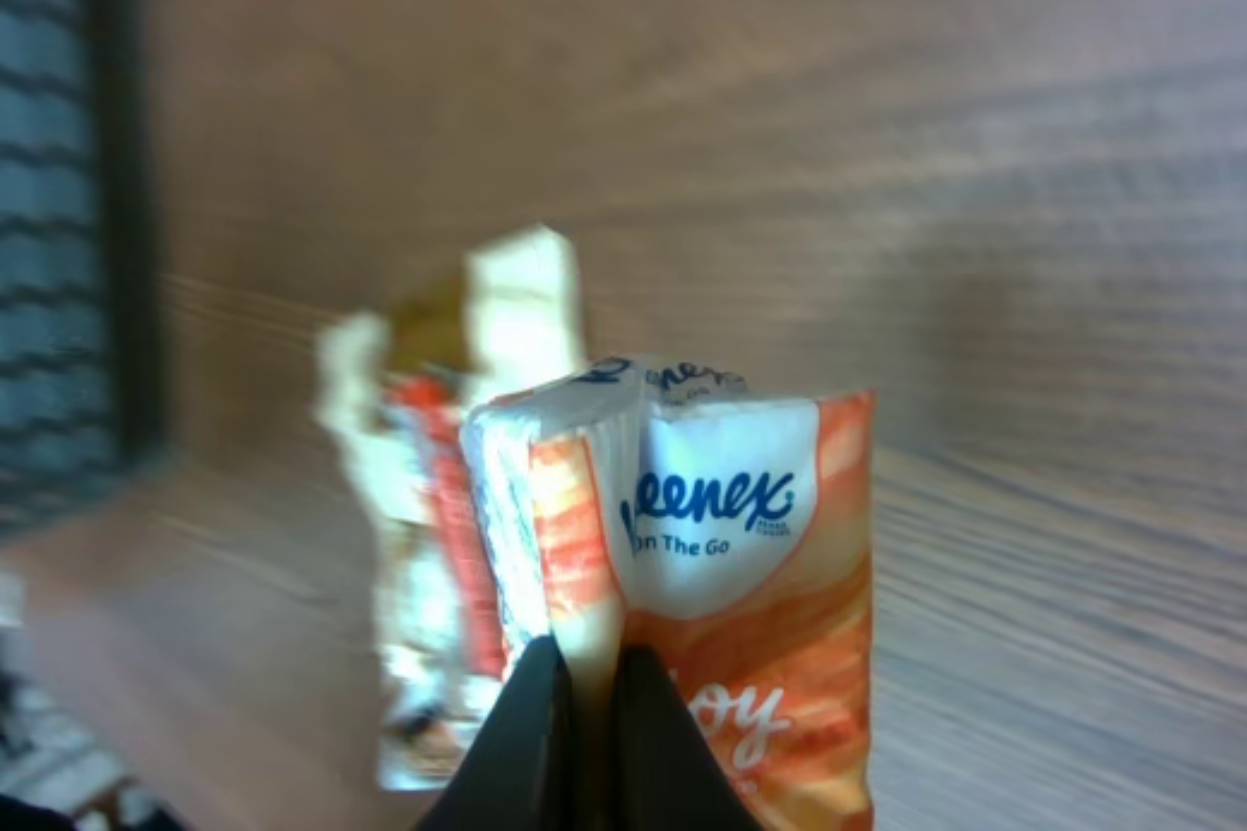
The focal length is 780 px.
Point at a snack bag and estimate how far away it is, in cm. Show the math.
Location: (671, 495)
Edge pixels: (500, 592), (870, 594)
Size in pixels = √((870 - 500)² + (594 - 592)²) = 370 px
Real size ≈ 4.7 cm
Depth = focal length · real size / size in pixels = 780 · 4.7 / 370 = 9.9 cm
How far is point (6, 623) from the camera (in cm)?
74.5
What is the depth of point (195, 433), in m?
0.488
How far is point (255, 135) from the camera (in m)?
0.405
